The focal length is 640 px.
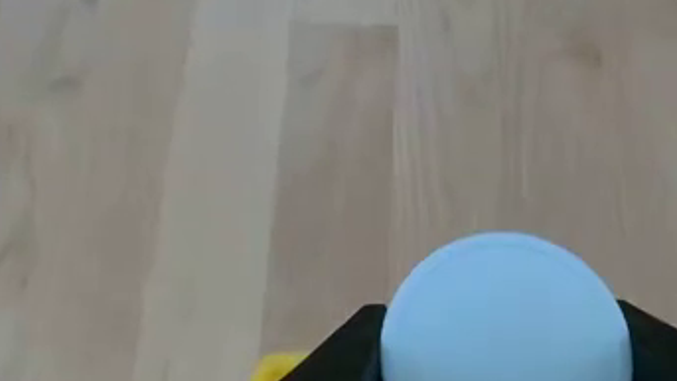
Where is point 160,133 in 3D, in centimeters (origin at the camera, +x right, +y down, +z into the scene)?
(-7.5, -2.4, 28.9)

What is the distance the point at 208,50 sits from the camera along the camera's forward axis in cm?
30.5

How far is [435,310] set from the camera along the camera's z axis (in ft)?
0.286

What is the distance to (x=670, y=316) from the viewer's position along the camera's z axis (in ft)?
0.742

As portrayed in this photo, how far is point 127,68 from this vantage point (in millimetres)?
306

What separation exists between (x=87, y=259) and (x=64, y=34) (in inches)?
4.54

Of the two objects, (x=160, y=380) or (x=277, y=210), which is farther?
(x=277, y=210)

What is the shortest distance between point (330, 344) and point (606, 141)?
8.29 inches

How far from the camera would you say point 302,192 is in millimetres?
268

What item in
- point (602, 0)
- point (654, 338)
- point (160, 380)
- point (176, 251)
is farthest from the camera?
point (602, 0)

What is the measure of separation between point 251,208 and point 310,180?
0.026 m

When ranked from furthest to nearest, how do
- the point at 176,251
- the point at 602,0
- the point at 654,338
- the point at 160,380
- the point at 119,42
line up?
the point at 119,42
the point at 602,0
the point at 176,251
the point at 160,380
the point at 654,338

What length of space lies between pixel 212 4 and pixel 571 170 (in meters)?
0.184

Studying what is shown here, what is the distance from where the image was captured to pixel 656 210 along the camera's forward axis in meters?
0.244

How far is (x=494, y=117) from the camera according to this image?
27.2 cm

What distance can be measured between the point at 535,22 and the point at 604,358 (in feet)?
0.781

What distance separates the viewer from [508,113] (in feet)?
0.892

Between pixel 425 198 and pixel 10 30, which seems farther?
pixel 10 30

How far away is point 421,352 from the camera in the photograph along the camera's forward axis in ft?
0.278

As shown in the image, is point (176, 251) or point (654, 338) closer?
point (654, 338)

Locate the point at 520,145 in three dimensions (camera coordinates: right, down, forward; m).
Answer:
(0.077, -0.019, 0.265)

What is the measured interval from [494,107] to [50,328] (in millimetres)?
198

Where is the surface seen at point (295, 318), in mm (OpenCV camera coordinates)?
(-16, 49, 246)
